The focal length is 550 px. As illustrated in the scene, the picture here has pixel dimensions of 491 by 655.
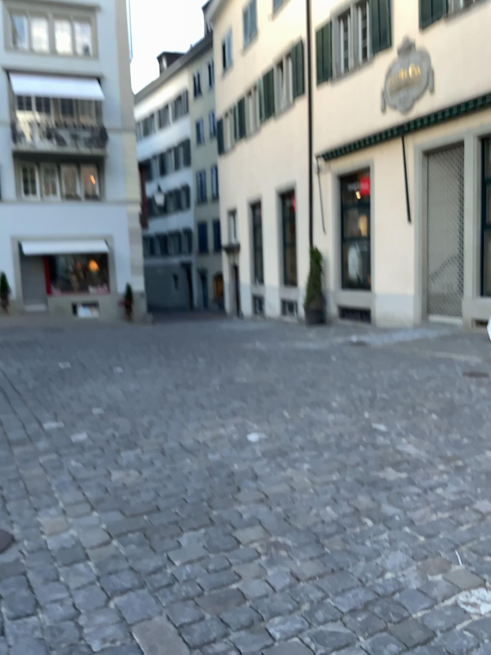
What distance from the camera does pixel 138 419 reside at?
447cm

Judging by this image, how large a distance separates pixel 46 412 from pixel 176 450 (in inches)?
61.6

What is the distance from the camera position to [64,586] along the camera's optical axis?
7.25 ft

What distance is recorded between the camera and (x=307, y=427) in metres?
4.27

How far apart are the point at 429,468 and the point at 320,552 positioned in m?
1.27

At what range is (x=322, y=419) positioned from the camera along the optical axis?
14.6 ft

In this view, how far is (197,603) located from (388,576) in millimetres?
783

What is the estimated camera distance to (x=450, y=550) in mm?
2416

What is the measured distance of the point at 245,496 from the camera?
3018mm

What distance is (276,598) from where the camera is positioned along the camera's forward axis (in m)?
2.10

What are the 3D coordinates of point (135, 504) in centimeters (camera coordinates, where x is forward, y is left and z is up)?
(294, 58, -98)

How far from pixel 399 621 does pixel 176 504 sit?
1.33 metres

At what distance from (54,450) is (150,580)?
183 centimetres

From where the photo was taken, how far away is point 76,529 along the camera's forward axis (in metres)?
2.67

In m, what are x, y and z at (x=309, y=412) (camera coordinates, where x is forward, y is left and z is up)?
(4.66, -0.55, -0.77)

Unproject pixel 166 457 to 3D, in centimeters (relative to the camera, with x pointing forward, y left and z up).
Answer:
(362, 51, -91)

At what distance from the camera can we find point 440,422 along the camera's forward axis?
4.31 metres
